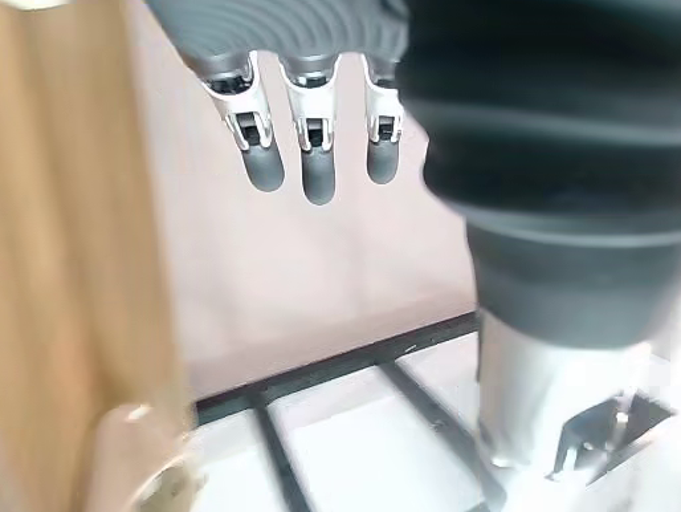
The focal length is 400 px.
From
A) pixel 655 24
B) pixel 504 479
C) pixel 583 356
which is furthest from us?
pixel 504 479

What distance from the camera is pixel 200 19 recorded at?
0.216 ft

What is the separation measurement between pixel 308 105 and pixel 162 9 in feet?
0.206

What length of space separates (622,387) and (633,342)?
0.012 metres

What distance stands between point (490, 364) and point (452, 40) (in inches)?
2.25

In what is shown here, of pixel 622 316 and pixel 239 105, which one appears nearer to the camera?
pixel 622 316

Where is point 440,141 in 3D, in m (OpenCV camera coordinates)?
(0.014, -0.016, 0.055)

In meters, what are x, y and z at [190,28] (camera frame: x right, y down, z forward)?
(-0.026, -0.039, 0.067)

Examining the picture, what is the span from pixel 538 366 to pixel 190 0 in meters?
0.081

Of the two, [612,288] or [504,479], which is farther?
[504,479]

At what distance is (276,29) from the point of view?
0.228 feet

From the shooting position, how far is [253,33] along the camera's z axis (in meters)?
0.072

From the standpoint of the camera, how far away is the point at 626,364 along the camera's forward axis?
61 millimetres

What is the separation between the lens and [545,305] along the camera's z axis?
2.41 inches

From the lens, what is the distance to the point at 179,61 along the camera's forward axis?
37.8 centimetres

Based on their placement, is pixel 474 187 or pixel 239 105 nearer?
pixel 474 187

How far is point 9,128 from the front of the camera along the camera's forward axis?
0.720ft

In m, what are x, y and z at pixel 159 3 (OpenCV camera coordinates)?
(-0.028, -0.039, 0.061)

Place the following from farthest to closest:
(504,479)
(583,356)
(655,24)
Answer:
(504,479) → (583,356) → (655,24)

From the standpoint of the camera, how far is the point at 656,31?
3.7 cm

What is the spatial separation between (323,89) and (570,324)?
0.098 m

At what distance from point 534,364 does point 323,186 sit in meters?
0.112

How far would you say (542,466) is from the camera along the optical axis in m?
0.091
